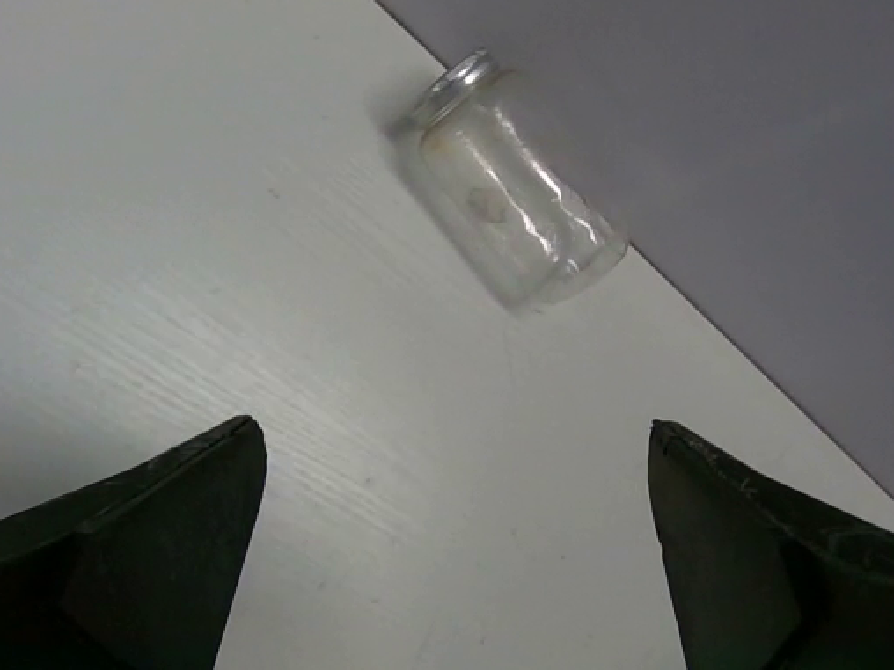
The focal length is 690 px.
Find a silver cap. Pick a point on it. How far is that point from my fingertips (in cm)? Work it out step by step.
Where the fingertips would meet: at (452, 434), depth ≈ 14.9 cm
Silver cap: at (474, 69), depth ≈ 33.5 cm
Ahead = object depth - fingertip depth = 33.5 - 14.9 = 18.6 cm
Right of the fingertips ≈ 0.4 cm
Down from the fingertips ≈ -15.7 cm
Distance = √(ahead² + right² + down²) = √(18.6² + 0.4² + (-15.7)²) = 24.3 cm
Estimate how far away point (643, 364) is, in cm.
44.9
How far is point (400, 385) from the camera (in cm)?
36.7
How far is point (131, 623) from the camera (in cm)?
9.3
